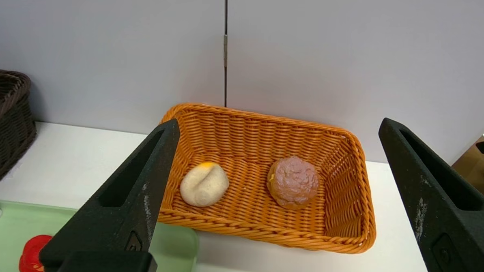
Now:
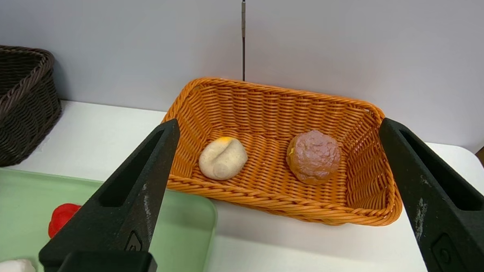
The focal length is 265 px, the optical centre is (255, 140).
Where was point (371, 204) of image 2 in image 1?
[347, 231]
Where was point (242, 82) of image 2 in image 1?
[224, 108]
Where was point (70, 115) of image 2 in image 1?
[45, 138]
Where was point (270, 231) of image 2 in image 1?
[251, 257]
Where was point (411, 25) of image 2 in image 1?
[382, 61]
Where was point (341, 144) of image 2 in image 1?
[319, 169]
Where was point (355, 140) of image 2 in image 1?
[332, 165]
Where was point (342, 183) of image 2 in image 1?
[320, 208]
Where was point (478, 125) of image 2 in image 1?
[444, 149]
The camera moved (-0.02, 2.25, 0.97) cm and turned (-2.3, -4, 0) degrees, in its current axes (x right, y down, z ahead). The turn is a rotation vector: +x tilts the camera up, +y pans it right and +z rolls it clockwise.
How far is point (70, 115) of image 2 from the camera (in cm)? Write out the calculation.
Match in image 1: (45, 138)
Lens distortion: small
Corrected for the turn = (45, 138) rotated by (2.3, 4, 0) degrees = (73, 128)
Shift in y = 128 - 115 = 13 px
Pixels from centre = 128 - 140 = -12 px
Depth = (focal length × move down - pixels from centre × move ahead) / shift = (265 × 2.25 - (-12) × 0.97) / 13 = (596.25 - (-11.64)) / 13 = 607.89 / 13 = 46.8 cm
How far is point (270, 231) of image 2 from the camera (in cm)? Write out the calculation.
Match in image 1: (251, 257)
Lens distortion: small
Corrected for the turn = (251, 257) rotated by (2.3, 4, 0) degrees = (269, 245)
Shift in y = 245 - 231 = 14 px
Pixels from centre = 245 - 140 = 105 px
Depth = (focal length × move down - pixels from centre × move ahead) / shift = (265 × 2.25 - 105 × 0.97) / 14 = (596.25 - 101.85) / 14 = 494.4 / 14 = 35.3 cm
